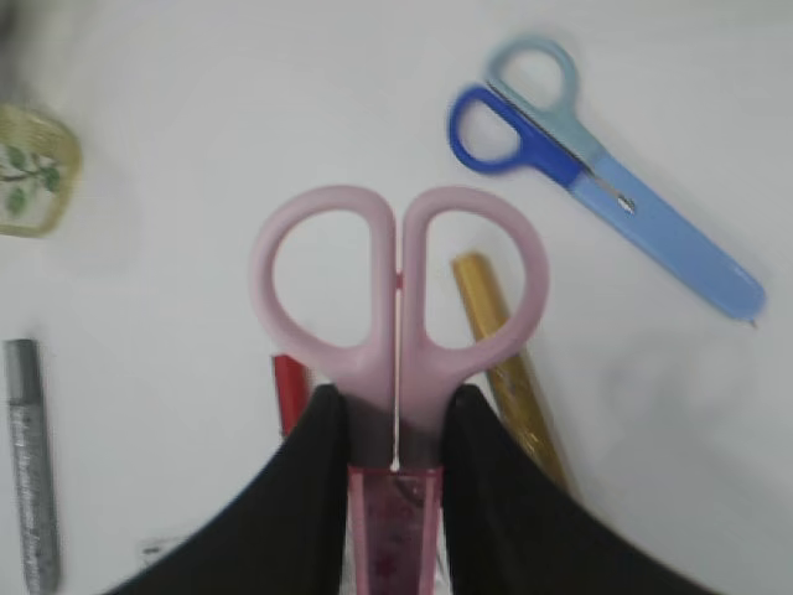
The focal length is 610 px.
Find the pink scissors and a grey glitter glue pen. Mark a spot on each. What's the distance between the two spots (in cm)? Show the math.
Pink scissors: pixel (400, 368), depth ≈ 10.9 cm
Grey glitter glue pen: pixel (26, 396), depth ≈ 31.3 cm
Offset in the image plane ≈ 19.6 cm
Depth offset = 31.3 - 10.9 = 20.4 cm
Straight-line distance = √(offset in the image plane² + depth offset²) = √(19.6² + 20.4²) = 28.3 cm
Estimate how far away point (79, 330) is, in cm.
31.7
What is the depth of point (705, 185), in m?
0.206
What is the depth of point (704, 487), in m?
0.202
